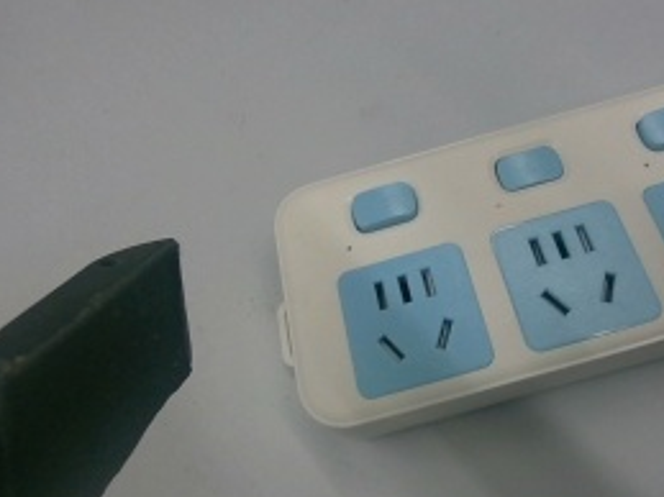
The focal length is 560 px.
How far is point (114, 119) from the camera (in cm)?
22.7
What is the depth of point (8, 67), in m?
0.25
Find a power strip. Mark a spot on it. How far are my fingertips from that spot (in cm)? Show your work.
Where the fingertips would meet: pixel (450, 254), depth ≈ 11.2 cm
Power strip: pixel (583, 262), depth ≈ 14.2 cm
Ahead = object depth - fingertip depth = 14.2 - 11.2 = 3.0 cm
Right of the fingertips ≈ 3.6 cm
Down from the fingertips ≈ 0.4 cm
Straight-line distance = √(ahead² + right² + down²) = √(3.0² + 3.6² + 0.4²) = 4.7 cm
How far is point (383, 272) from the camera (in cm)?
14.8
